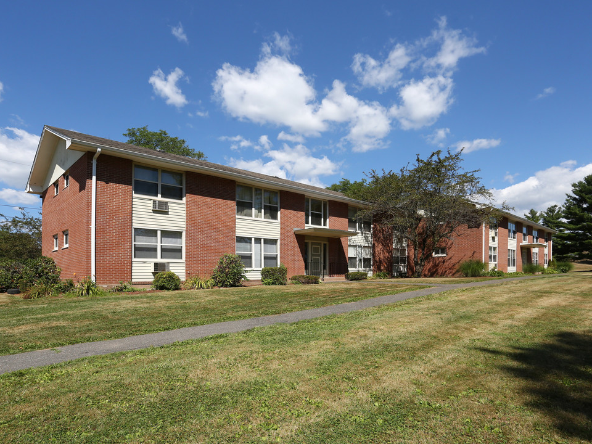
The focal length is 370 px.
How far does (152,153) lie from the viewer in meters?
17.1

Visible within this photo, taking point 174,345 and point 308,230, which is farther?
point 308,230

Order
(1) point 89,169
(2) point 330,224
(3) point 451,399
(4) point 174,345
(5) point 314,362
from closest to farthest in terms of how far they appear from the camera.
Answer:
(3) point 451,399
(5) point 314,362
(4) point 174,345
(1) point 89,169
(2) point 330,224

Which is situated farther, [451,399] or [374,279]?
[374,279]

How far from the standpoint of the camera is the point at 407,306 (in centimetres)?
934

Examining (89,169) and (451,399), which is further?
(89,169)

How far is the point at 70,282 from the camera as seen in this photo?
14.1 metres

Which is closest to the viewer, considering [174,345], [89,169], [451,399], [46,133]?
[451,399]

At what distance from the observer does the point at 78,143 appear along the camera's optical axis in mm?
13867

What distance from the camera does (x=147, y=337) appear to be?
648cm

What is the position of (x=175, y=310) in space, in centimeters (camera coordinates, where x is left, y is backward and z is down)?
(310, -956, 228)

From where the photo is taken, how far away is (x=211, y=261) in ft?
57.9

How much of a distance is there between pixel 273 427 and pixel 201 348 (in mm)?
2761

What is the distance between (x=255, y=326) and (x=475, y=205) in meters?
21.8

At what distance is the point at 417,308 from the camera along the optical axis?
896cm

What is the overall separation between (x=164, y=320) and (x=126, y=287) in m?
7.30

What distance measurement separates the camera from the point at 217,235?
18.0m

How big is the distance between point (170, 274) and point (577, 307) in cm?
1335

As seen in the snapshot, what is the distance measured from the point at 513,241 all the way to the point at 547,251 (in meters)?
13.1

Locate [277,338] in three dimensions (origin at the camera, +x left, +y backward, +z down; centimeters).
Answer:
(30, -609, 190)

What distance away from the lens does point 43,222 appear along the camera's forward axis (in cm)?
2210

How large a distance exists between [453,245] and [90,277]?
1052 inches

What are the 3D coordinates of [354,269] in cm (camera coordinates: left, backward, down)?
(-405, -2575, 330)
